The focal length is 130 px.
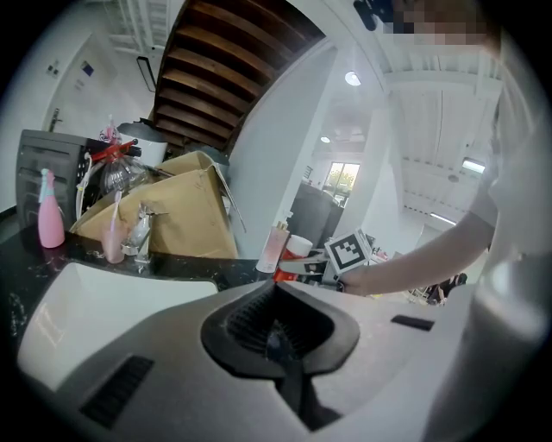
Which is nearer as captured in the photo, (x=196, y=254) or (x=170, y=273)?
(x=170, y=273)

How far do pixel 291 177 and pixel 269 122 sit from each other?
0.927 m

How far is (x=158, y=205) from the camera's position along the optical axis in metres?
0.288

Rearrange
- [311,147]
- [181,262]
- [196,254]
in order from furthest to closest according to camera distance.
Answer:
1. [311,147]
2. [196,254]
3. [181,262]

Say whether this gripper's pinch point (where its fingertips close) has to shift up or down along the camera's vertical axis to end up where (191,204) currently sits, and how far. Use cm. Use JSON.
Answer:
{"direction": "up", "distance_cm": 9.4}

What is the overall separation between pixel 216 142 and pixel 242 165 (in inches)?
37.06

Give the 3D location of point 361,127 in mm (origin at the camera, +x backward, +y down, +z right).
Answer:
(-1352, -1229, 1159)

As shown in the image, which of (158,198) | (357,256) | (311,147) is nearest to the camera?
(357,256)

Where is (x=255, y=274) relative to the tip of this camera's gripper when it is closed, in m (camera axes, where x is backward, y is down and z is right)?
(-0.352, 0.157, -0.084)

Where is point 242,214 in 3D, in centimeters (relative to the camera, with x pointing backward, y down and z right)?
(-123.7, -3.6, -32.2)

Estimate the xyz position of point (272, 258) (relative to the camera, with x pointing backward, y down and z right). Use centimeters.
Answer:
(-49.1, 15.7, -1.2)

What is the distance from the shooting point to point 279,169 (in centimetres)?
89.7

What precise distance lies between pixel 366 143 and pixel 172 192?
5.897ft

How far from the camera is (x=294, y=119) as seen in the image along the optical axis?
881 mm

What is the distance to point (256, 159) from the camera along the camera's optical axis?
1.262 m

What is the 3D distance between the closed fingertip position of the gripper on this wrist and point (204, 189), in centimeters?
33.1

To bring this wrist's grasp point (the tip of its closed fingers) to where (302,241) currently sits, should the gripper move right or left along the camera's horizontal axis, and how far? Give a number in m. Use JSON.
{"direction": "right", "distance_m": 0.056}

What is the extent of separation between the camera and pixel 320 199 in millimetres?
1074

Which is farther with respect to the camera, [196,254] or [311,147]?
[311,147]

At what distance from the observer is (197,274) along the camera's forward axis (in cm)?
34.2

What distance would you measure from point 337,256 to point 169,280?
16.71 inches

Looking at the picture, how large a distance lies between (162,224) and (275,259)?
40.9cm

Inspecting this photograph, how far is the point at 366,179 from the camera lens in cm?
117.4

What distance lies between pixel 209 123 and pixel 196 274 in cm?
215.8

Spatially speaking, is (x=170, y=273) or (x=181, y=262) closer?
(x=170, y=273)

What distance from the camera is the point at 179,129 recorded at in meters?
1.534

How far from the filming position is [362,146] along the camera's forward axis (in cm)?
141.2
